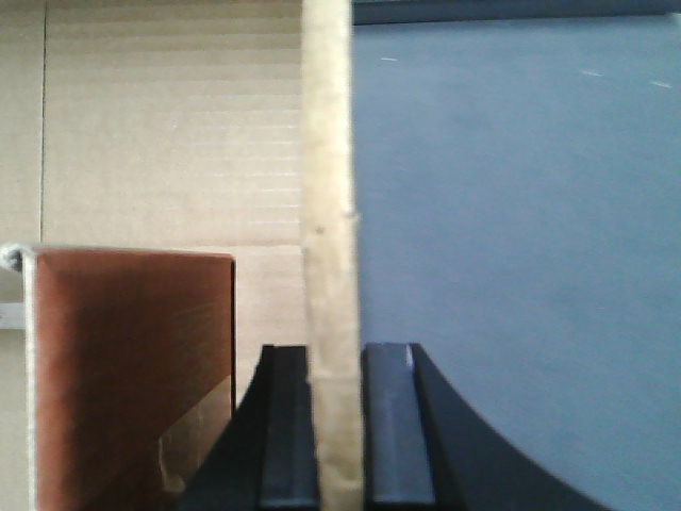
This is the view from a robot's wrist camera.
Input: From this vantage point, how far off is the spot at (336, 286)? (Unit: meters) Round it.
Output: ~0.08 m
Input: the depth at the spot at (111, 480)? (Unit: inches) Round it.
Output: ~6 in
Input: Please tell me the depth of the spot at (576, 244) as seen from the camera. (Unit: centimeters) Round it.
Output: ~56 cm
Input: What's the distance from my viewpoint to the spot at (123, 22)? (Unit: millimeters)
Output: ~281 mm
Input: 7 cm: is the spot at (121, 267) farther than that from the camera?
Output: yes
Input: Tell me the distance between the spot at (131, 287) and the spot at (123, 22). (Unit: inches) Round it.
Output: ~8 in
